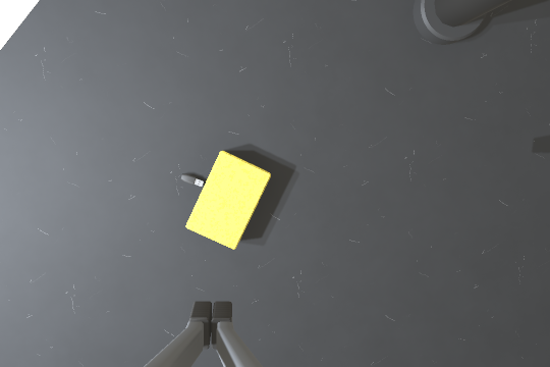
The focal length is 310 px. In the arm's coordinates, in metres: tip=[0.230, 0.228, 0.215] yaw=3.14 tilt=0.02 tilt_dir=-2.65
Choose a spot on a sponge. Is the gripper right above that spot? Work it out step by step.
Sponge: pixel (228, 200)
Where the gripper would land: (223, 208)
Gap right in the image ≈ 0.007 m
Gap up in the image ≈ 0.011 m
Image right, in the arm's axes = (cos(yaw), sin(yaw)) = (cos(3.14), sin(3.14)) = (-1.000, 0.002)
Image up, in the arm's axes = (-sin(yaw), cos(yaw)) = (-0.002, -1.000)
Move = gap right × image right + gap up × image up = 0.007 × (-1.000, 0.002) + 0.011 × (-0.002, -1.000) = (-0.007, -0.011) m
Target = tip + move = (0.230, 0.228) + (-0.007, -0.011) = (0.223, 0.217) m
Distance to move = √((-0.007)² + (-0.011)²) = 0.013 m
Lined up (within 0.02 m)? 0.013 < 0.02, so yes
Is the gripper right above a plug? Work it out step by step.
Plug: pixel (191, 179)
Where the gripper would land: (223, 208)
Gap right in the image ≈ -0.045 m
Gap up in the image ≈ 0.035 m
Image right, in the arm's axes = (cos(yaw), sin(yaw)) = (cos(3.14), sin(3.14)) = (-1.000, 0.002)
Image up, in the arm's axes = (-sin(yaw), cos(yaw)) = (-0.002, -1.000)
Move = gap right × image right + gap up × image up = -0.045 × (-1.000, 0.002) + 0.035 × (-0.002, -1.000) = (0.045, -0.035) m
Target = tip + move = (0.230, 0.228) + (0.045, -0.035) = (0.275, 0.193) m
Distance to move = √(0.045² + (-0.035)²) = 0.057 m
Lined up (within 0.02 m)? 0.057 ≥ 0.02, so no
